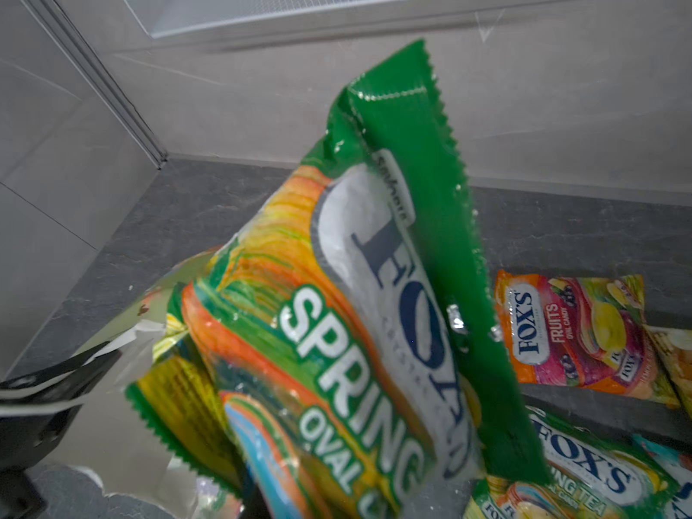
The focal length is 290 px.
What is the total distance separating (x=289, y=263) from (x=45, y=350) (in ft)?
2.301

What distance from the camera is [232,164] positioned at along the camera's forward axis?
65.4 centimetres

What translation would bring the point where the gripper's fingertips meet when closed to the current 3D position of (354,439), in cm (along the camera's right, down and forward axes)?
(1.4, -1.6, -3.3)

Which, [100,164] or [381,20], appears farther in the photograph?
[100,164]

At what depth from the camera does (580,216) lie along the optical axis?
0.462 m

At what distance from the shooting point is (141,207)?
631mm

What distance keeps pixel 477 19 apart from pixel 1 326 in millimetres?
937

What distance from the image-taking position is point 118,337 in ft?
0.610

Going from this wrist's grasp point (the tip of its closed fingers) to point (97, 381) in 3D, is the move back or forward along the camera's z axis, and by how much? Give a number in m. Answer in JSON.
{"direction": "forward", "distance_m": 0.091}

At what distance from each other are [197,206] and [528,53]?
0.602 m

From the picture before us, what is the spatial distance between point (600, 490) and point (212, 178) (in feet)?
2.418

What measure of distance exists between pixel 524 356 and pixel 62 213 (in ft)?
2.876

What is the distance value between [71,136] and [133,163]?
14.3cm

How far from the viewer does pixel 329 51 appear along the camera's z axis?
1.434ft

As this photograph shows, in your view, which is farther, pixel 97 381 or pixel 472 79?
pixel 472 79

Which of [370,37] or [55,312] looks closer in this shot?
[370,37]

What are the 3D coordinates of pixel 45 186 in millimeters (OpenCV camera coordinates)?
(-627, -144, 535)

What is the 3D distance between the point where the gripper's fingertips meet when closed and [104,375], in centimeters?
18.7

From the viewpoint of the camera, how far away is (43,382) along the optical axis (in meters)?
0.162

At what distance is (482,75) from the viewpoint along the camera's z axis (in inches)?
16.24

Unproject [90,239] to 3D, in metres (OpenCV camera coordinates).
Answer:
(-0.616, -0.045, 0.631)

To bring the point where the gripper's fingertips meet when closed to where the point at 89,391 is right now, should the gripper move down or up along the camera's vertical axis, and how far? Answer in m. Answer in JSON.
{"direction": "down", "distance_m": 0.035}

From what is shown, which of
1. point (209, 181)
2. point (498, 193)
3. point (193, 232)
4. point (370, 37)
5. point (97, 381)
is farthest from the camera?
point (209, 181)

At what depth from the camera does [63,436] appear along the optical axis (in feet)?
0.567

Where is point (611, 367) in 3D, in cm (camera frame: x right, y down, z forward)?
(27.2, 10.5, 33.5)

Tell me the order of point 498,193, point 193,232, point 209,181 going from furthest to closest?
point 209,181, point 193,232, point 498,193

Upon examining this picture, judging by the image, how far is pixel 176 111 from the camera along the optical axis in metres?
0.620
